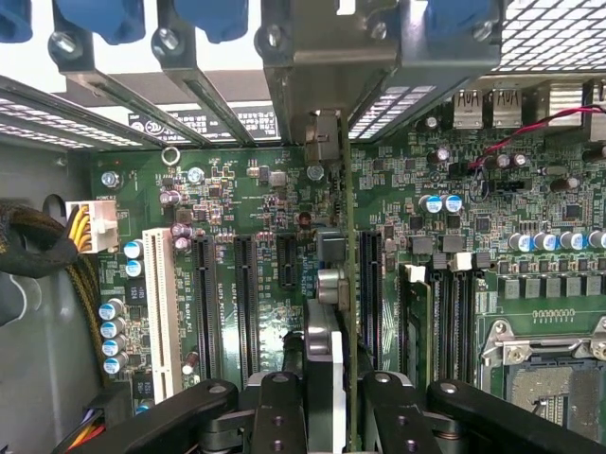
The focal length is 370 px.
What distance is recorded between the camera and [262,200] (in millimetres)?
183

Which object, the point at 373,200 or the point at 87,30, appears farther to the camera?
the point at 373,200

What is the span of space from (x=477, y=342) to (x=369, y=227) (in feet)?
0.271

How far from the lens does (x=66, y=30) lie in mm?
70

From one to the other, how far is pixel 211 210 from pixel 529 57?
14.4 centimetres

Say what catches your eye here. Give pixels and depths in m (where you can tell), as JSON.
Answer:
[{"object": "bare processor socket", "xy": [559, 370], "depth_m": 0.190}, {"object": "white power connector", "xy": [93, 226], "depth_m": 0.160}, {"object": "blue retaining clips", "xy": [115, 17], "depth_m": 0.063}, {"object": "green motherboard", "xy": [445, 285], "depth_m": 0.182}, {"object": "gpu", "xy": [347, 285]}]

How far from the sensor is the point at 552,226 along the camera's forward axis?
18.6 cm

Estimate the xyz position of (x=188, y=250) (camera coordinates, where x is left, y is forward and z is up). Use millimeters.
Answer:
(55, 181, -9)

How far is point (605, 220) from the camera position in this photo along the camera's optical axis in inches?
7.33

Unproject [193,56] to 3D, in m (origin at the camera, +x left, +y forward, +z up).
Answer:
(0.022, 0.073, 0.035)

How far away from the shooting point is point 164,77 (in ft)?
0.262

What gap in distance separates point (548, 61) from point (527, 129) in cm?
2.4

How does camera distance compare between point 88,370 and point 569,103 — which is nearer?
point 569,103

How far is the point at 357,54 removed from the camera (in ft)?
0.243

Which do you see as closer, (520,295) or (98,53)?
(98,53)

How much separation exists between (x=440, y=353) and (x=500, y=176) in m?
0.094

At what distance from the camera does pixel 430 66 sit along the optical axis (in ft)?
0.243

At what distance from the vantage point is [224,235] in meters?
0.184
